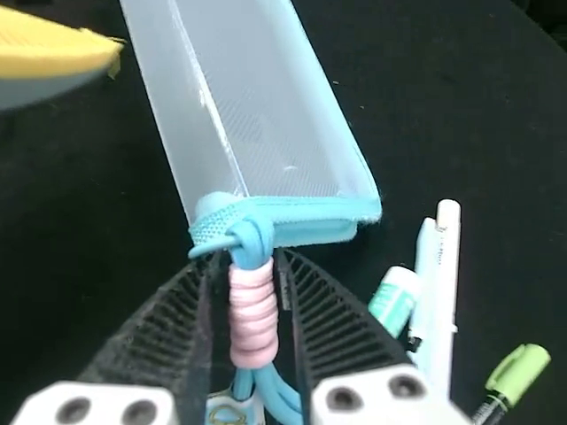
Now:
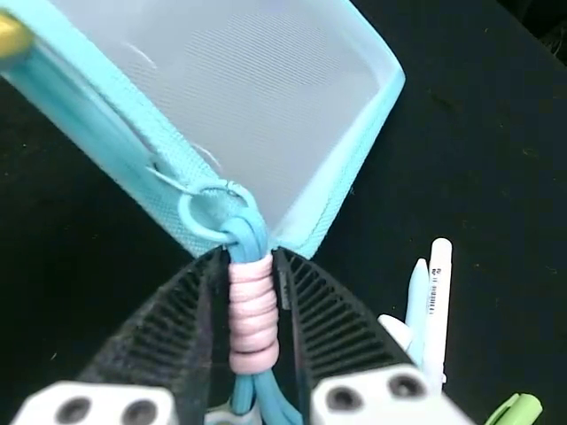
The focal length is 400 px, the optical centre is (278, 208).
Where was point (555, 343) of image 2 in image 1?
[559, 298]
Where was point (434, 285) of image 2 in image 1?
[442, 242]
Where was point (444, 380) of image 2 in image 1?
[455, 330]
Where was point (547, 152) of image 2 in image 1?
[548, 123]
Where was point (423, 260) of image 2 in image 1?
[430, 219]
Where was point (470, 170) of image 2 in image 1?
[474, 137]
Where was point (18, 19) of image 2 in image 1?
out of view
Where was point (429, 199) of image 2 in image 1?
[435, 162]
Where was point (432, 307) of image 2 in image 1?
[440, 262]
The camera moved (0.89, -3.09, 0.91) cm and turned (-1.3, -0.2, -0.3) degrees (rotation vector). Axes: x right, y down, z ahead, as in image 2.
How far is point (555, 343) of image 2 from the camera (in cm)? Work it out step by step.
Same point in image 1: (559, 298)
Lens distortion: small
Without the rotation = (559, 298) rotated by (1.3, 0.2, 0.3) degrees = (559, 290)
Disparity in y = 290 - 343 = -53 px
Pixels from centre = 290 - 208 = 82 px
Depth = (focal length · move down - pixels from centre · move ahead) / disparity = (400 · (-3.09) - 82 · 0.91) / (-53) = (-1236 - 74.62) / (-53) = -1310.62 / (-53) = 24.7 cm
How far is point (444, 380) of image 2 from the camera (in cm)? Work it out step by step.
Same point in image 1: (455, 330)
Lens distortion: small
Without the rotation = (455, 330) rotated by (1.3, 0.2, 0.3) degrees = (455, 321)
Disparity in y = 321 - 380 = -59 px
Pixels from centre = 321 - 208 = 113 px
Depth = (focal length · move down - pixels from centre · move ahead) / disparity = (400 · (-3.09) - 113 · 0.91) / (-59) = (-1236 - 102.83) / (-59) = -1338.83 / (-59) = 22.7 cm
